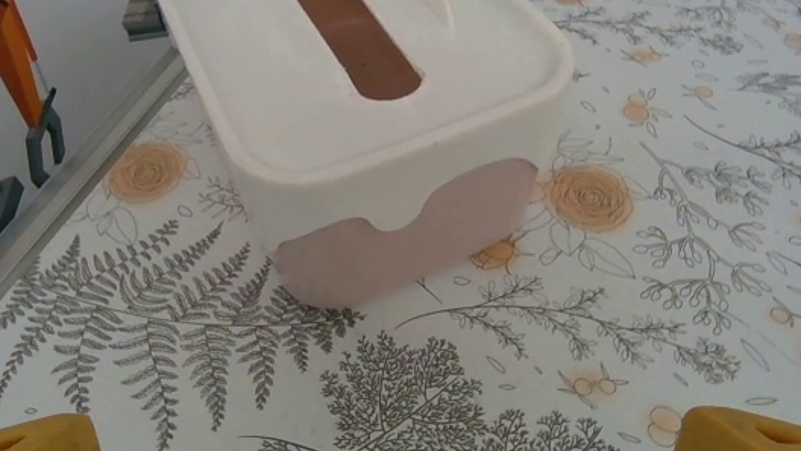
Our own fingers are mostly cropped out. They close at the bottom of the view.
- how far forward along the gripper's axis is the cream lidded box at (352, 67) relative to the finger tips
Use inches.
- 5.9 in
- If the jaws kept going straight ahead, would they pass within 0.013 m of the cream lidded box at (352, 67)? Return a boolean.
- False
